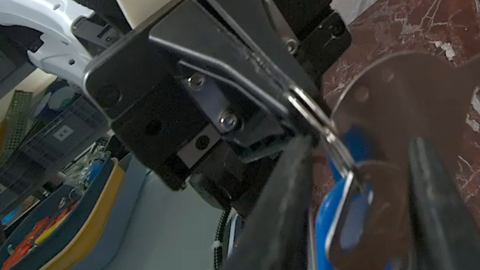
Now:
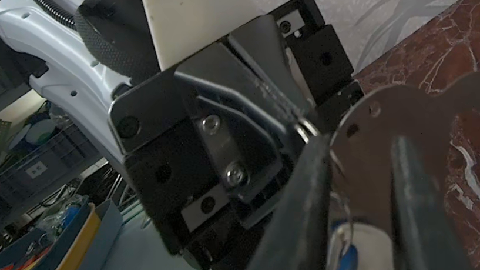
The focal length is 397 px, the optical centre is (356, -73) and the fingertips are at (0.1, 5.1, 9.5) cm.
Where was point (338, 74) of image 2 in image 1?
[317, 6]
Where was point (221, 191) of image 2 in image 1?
[214, 131]
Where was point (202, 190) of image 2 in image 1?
[195, 133]
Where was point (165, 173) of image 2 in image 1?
[155, 127]
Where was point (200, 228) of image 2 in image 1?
[199, 164]
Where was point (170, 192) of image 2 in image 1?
[163, 141]
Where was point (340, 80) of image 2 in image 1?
[319, 12]
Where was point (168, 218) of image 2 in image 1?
[166, 162]
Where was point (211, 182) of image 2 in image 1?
[203, 125]
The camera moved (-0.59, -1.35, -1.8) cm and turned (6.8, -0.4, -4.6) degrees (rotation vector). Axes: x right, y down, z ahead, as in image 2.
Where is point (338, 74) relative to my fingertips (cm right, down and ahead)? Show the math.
Same point in image 1: (317, 6)
Lens distortion: small, but non-square pixels can throw off triangulation
Depth by eye ≈ 21.0 cm
Right of the camera ≈ -1.0 cm
Down from the camera ≈ 7.3 cm
From the fingertips = (right, down, depth) − fingertips = (-1.0, 7.3, 21.0) − (0.1, 5.1, 9.5) = (-1.1, 2.2, 11.5) cm
If I closed now, would that point be between the fingertips? no
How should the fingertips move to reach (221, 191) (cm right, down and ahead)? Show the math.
Same point in image 1: (214, 131)
Lens distortion: small
Without the rotation = (214, 131) rotated by (-6.8, 0.4, 4.6) degrees = (188, 181)
Parallax in x = 188 − 221 = -33 px
Pixels from centre = 188 − 356 = -168 px
Depth = (focal length × move right − pixels from centre × move ahead) / parallax = (397 × (-0.59) − (-168) × (-1.8)) / (-33) = (-234.23 − 302.4) / (-33) = -536.63 / (-33) = 16.3 cm
Right of the camera ≈ -5.5 cm
Down from the camera ≈ 10.2 cm
From the fingertips = (right, down, depth) − fingertips = (-5.5, 10.2, 16.3) − (0.1, 5.1, 9.5) = (-5.6, 5.1, 6.8) cm
If I closed now, would that point be between the fingertips? no
